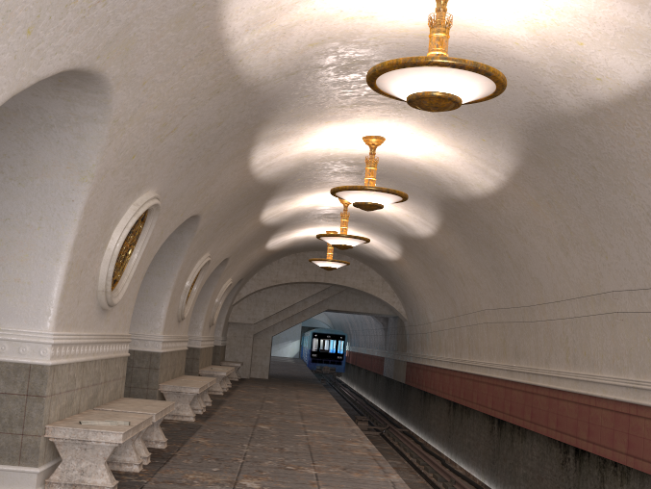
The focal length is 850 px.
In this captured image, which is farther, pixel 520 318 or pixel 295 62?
pixel 520 318

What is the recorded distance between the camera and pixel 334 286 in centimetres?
2692

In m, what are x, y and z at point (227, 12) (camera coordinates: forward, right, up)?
(5.87, -0.67, 1.59)

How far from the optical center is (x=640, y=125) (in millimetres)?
7188

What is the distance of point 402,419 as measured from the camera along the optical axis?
1042 inches

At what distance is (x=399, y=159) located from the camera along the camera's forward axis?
39.6 feet

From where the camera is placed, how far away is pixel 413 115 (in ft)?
32.4

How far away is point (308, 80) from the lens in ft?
27.2

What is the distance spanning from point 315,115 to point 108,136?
3.93 m

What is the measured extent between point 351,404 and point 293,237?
51.5 ft

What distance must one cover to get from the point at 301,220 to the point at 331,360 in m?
31.0

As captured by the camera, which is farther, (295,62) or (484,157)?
(484,157)

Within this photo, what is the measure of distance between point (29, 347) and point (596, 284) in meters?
6.48

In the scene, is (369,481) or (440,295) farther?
(440,295)

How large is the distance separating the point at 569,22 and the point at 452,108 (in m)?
1.14

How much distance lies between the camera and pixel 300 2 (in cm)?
630

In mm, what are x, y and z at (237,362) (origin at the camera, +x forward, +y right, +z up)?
(25512, -2635, -3544)

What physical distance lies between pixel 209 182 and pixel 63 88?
4619 millimetres

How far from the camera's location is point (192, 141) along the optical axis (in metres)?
8.16

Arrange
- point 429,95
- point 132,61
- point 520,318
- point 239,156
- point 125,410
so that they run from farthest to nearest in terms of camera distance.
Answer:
point 520,318, point 239,156, point 125,410, point 429,95, point 132,61

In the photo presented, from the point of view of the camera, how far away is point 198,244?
1280 cm

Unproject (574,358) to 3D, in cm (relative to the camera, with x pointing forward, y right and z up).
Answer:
(1109, 323, -148)

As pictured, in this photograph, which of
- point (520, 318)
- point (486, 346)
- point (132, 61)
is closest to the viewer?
point (132, 61)
